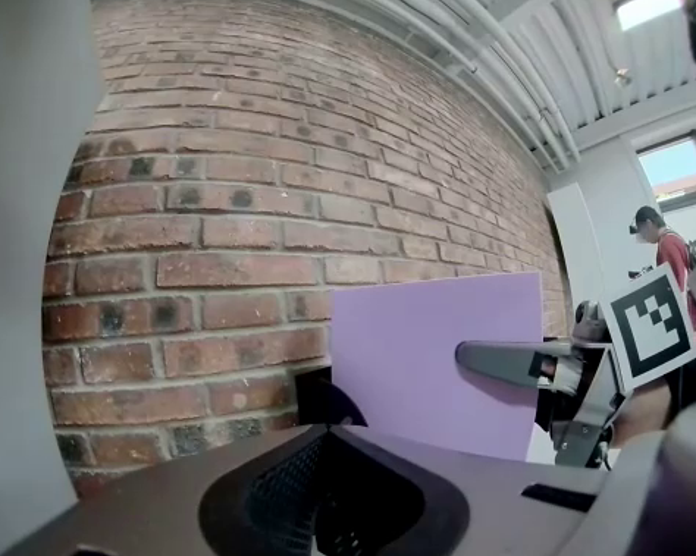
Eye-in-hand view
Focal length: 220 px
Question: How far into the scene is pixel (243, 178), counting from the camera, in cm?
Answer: Roughly 33.7 cm

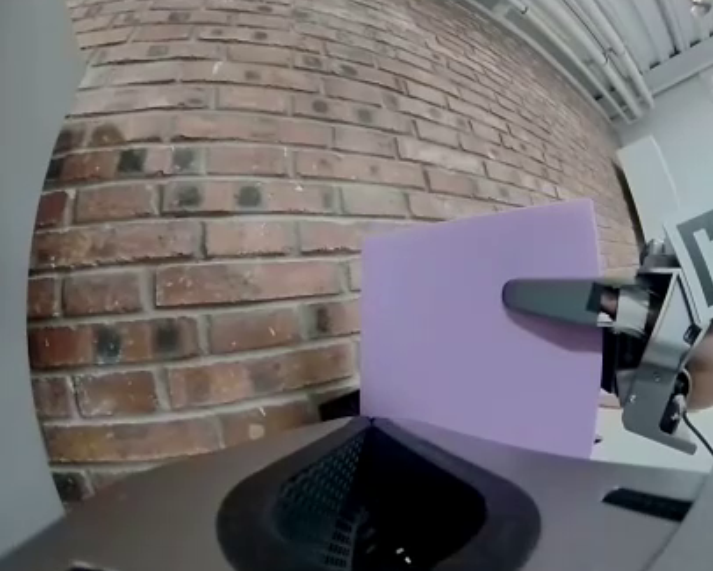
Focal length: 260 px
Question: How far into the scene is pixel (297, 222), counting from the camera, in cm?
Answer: Roughly 36.2 cm

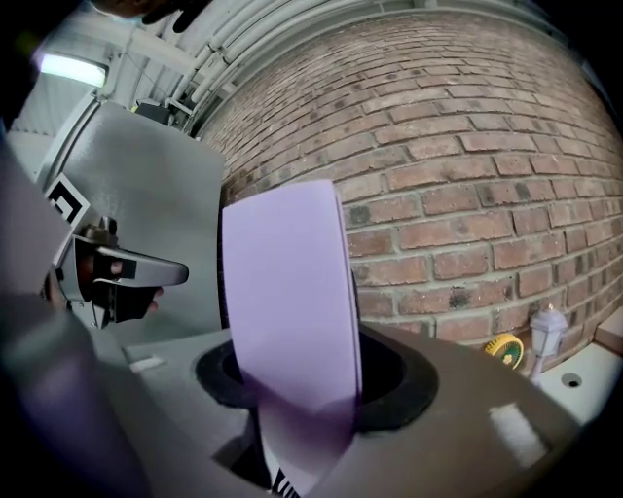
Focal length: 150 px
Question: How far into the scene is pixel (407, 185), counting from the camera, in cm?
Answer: Roughly 24.6 cm

